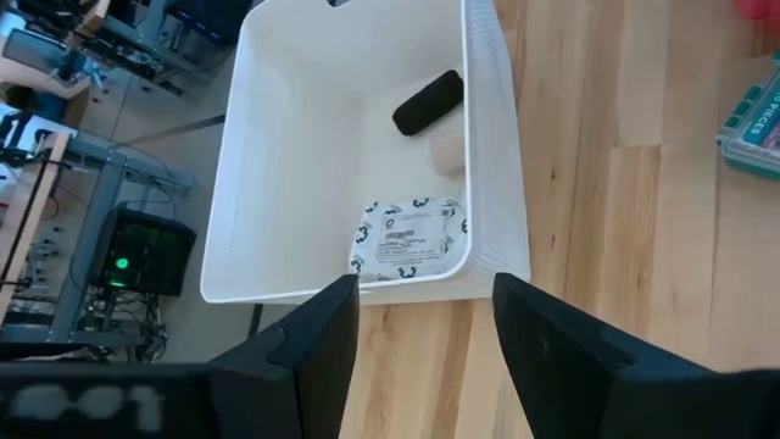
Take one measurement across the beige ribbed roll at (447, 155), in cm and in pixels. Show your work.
Actual size ≈ 6.2 cm
Endpoints: (445, 132), (450, 176)
Apparent size = sqrt((450 - 445)^2 + (176 - 132)^2) = 44 px
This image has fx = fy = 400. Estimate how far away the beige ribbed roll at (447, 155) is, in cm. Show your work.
Distance = focal length * actual size / apparent size = 400 * 6.2 / 44 = 56.4 cm
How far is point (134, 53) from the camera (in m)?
3.052
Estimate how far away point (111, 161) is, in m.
2.539
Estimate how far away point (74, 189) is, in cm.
248.0
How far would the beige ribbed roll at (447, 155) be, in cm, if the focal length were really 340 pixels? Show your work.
Distance = focal length * actual size / apparent size = 340 * 6.2 / 44 = 47.9 cm
